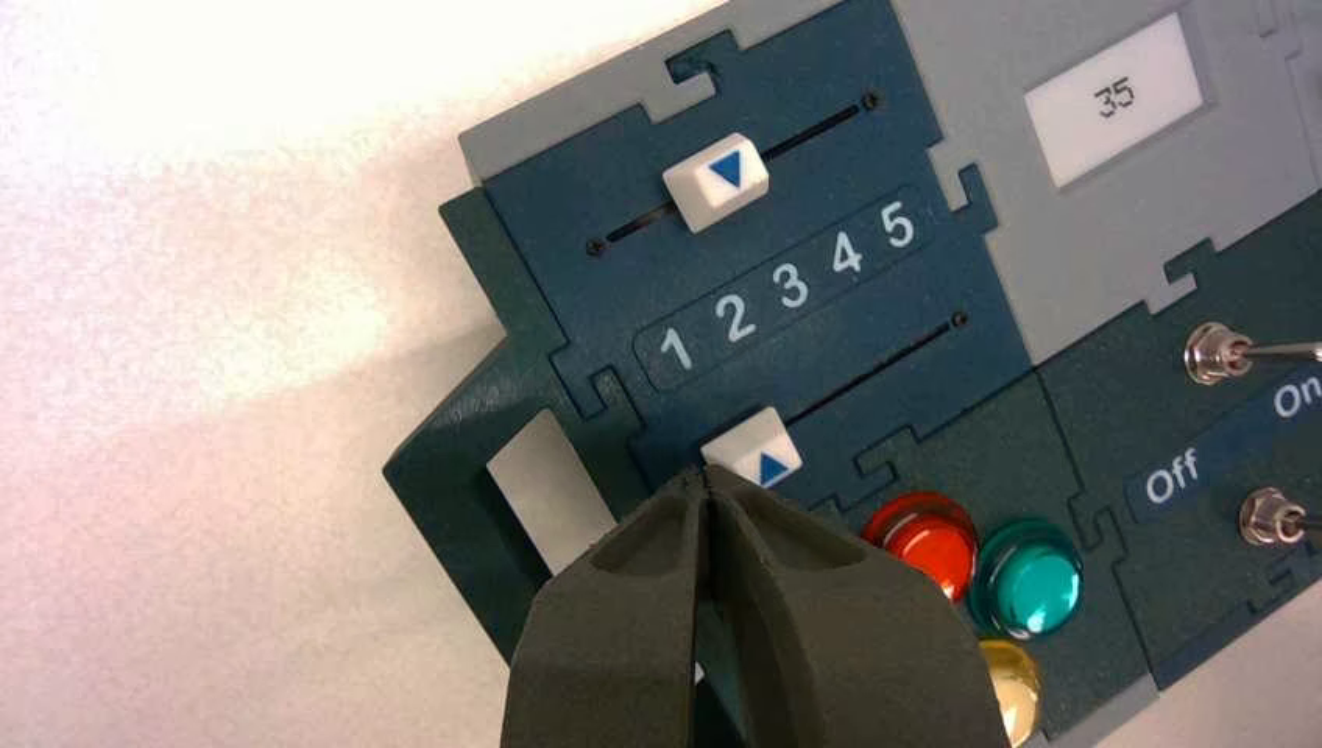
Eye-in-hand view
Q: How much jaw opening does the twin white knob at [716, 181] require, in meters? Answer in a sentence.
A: A grasp on the twin white knob at [716, 181] requires a jaw opening of about 0.013 meters.
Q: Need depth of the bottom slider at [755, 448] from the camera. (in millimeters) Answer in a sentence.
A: From where the picture was taken, the bottom slider at [755, 448] is about 151 millimeters away.
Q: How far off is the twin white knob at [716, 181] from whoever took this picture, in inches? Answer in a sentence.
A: The camera is separated from the twin white knob at [716, 181] by 5.2 inches.
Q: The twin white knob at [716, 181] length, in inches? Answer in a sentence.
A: The maximum extent of the twin white knob at [716, 181] is roughly 0.7 inches.
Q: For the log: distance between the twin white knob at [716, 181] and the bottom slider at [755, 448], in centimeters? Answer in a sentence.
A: The distance of the twin white knob at [716, 181] from the bottom slider at [755, 448] is about 5.8 centimeters.
